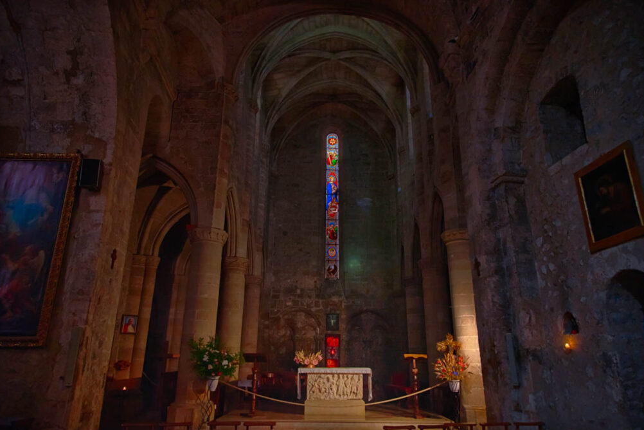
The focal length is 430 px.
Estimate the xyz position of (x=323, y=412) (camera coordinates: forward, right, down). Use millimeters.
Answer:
(10843, 41, 4950)

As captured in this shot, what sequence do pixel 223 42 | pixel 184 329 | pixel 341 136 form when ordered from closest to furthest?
1. pixel 184 329
2. pixel 223 42
3. pixel 341 136

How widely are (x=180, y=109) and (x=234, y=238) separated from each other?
13.9 feet

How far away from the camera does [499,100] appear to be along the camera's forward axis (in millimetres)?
7694

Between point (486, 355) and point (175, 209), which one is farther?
point (175, 209)

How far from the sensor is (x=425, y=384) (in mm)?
13993

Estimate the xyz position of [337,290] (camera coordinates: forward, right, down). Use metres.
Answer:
(20.39, 0.71, 3.56)

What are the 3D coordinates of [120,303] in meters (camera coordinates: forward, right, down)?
(13.04, -6.06, 2.66)

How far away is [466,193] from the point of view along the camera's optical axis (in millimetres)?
8323

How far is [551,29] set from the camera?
22.1 feet

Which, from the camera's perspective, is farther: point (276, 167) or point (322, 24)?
point (276, 167)

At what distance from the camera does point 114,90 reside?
6.86 meters

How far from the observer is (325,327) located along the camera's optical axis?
19648 millimetres

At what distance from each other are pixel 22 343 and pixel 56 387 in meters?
0.76

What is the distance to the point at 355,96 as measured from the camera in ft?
71.0

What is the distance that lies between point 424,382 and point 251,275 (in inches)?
294

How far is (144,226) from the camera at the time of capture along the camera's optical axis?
46.6ft

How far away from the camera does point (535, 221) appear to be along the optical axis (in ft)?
23.0

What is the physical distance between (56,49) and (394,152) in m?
16.9

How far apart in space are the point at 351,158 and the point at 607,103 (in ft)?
57.2

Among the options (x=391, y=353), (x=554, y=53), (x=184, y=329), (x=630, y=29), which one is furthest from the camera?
(x=391, y=353)

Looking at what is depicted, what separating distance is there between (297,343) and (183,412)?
10345mm
